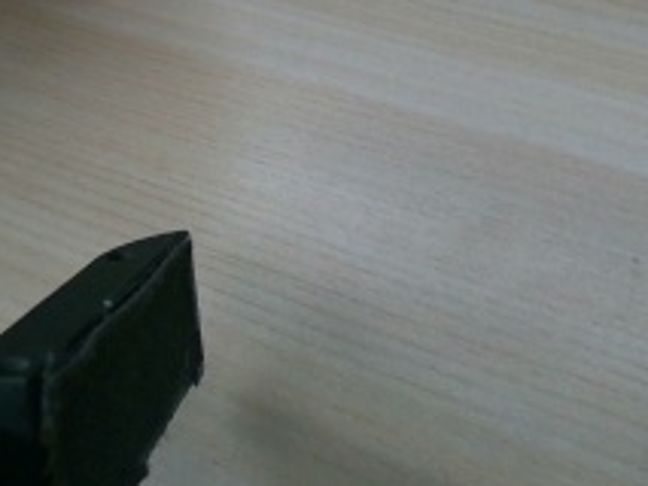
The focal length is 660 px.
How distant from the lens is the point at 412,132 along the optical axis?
12.7 cm

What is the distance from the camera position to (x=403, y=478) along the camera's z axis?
9.9 centimetres

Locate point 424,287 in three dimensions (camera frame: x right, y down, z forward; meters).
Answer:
(0.017, 0.007, 0.112)

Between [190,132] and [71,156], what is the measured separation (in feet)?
0.084

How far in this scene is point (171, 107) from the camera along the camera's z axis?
0.145 m

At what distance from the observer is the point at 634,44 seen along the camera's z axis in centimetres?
12.4

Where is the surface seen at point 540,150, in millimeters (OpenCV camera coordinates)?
(40, -17, 118)

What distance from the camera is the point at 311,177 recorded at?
128 millimetres

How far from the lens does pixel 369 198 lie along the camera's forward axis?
0.122 meters

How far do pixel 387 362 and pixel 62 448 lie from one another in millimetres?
55

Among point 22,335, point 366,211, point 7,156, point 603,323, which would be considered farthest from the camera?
point 7,156

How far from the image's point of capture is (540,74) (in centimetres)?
12.6

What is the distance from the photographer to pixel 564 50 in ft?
0.418

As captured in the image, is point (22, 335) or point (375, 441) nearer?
point (22, 335)

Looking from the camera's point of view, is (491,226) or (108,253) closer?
(108,253)

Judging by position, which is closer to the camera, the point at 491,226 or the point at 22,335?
the point at 22,335

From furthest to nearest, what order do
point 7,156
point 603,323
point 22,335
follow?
point 7,156, point 603,323, point 22,335

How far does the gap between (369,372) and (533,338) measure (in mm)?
27

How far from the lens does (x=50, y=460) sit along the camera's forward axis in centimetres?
6.3

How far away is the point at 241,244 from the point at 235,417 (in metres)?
0.031

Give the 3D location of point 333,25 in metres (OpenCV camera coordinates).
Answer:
(0.002, -0.048, 0.145)

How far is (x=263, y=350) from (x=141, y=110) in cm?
6.3
